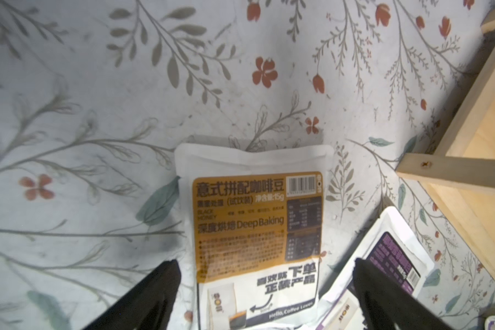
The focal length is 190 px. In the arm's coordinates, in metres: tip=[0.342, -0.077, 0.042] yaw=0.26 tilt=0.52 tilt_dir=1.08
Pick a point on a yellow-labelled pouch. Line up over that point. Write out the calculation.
Yellow-labelled pouch: at (257, 217)
Where the gripper would land: (254, 254)
Gap right in the picture ~ 0.002 m
Gap up in the picture ~ 0.021 m
Picture right, in the arm's axes = (cos(yaw), sin(yaw)) = (cos(0.26), sin(0.26)) = (0.966, 0.257)
Picture up, in the arm's axes = (-sin(yaw), cos(yaw)) = (-0.257, 0.966)
Move = gap right * picture right + gap up * picture up = 0.002 * (0.966, 0.257) + 0.021 * (-0.257, 0.966) = (-0.003, 0.021) m
Target = tip + move = (0.342, -0.077) + (-0.003, 0.021) = (0.339, -0.056) m
Length of the move = sqrt((-0.003)**2 + 0.021**2) = 0.021 m
Lined up already (within 0.02 m)? 0.021 >= 0.02, so no
